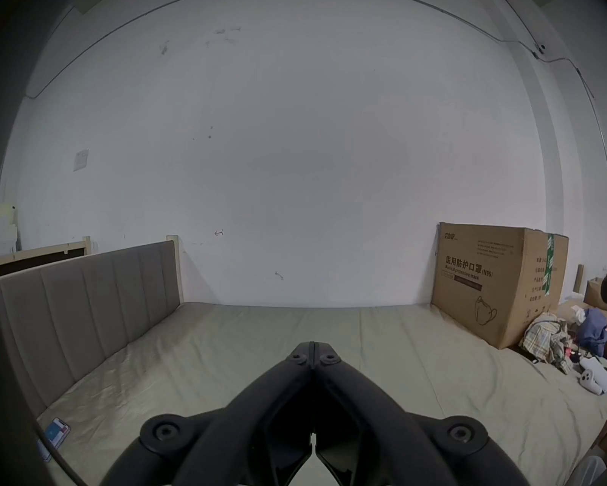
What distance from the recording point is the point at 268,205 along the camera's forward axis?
109.6 cm

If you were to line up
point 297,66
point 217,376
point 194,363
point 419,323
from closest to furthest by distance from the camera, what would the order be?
point 217,376 < point 194,363 < point 419,323 < point 297,66

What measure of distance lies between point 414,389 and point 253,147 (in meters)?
1.251

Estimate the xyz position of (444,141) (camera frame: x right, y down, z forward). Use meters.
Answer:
(0.869, -0.649, 1.055)

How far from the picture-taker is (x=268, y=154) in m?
1.069

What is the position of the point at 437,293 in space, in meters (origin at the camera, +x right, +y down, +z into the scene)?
(0.795, 0.301, 1.093)

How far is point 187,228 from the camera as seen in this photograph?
3.619ft

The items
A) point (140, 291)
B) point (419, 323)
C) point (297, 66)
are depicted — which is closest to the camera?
point (140, 291)

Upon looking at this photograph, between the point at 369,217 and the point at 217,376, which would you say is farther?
the point at 369,217

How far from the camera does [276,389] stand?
0.216 feet

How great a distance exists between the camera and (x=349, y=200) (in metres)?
1.096

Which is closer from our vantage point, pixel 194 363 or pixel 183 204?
pixel 194 363

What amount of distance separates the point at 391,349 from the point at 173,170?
141.7cm

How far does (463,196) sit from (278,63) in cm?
141.5

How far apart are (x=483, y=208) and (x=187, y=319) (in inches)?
73.54

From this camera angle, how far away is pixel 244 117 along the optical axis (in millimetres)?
1046

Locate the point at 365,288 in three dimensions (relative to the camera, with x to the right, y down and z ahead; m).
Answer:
(0.342, 0.256, 1.140)

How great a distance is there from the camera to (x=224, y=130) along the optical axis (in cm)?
105.2

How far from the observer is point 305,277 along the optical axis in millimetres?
1133

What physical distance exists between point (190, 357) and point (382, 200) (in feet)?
3.737

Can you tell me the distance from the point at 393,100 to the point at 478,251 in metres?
0.978

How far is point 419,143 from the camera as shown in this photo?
106.2cm

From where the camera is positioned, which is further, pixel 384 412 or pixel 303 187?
pixel 303 187
